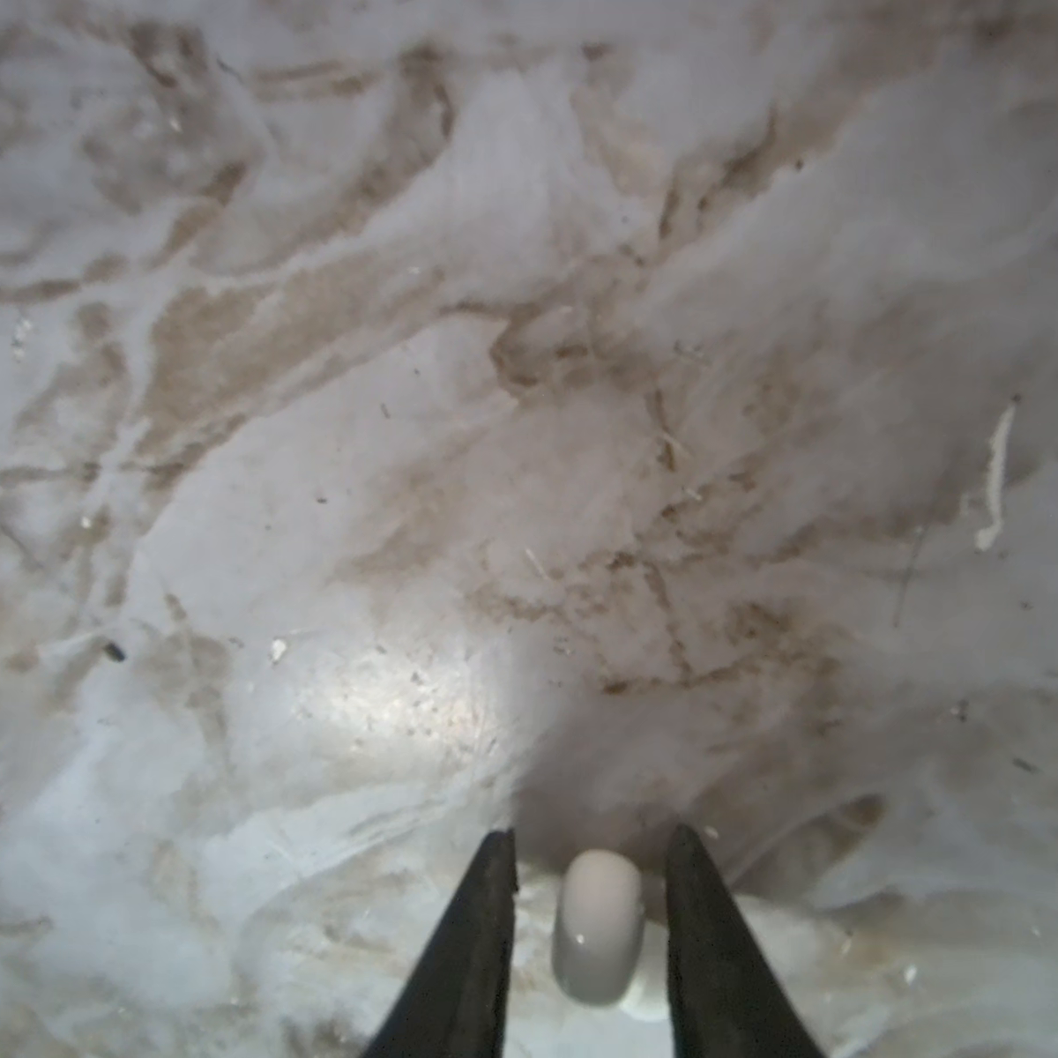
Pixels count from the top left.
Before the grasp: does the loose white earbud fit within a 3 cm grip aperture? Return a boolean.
True
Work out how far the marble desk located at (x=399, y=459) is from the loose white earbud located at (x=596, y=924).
About 7 cm.
